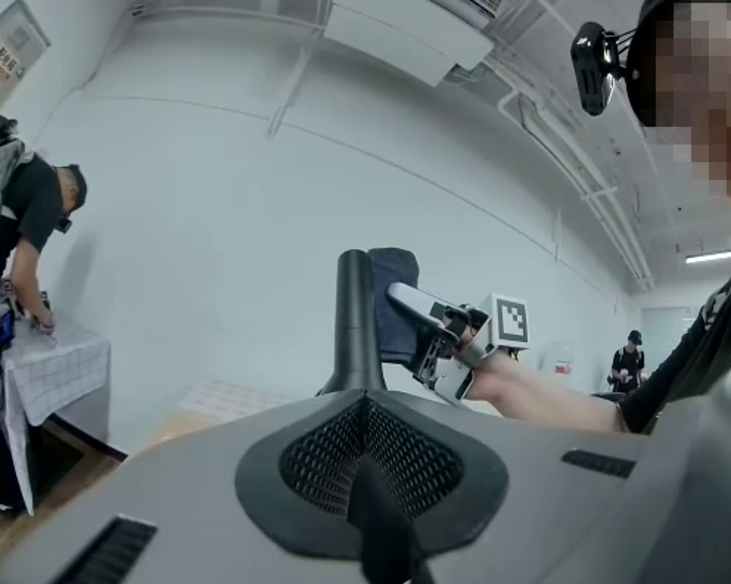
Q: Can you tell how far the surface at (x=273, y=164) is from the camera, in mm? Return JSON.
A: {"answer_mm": 1040}
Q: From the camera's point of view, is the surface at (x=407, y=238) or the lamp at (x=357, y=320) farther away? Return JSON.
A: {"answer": "surface at (x=407, y=238)"}
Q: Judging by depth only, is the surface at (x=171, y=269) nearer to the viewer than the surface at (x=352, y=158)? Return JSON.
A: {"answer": true}
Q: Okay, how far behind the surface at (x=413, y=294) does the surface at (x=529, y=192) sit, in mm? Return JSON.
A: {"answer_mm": 1507}
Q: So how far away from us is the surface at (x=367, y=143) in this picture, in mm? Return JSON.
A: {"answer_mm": 1226}
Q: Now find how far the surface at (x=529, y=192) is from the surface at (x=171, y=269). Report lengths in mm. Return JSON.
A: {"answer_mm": 2844}
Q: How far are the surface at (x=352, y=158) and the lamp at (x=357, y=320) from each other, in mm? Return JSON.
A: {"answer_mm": 1270}
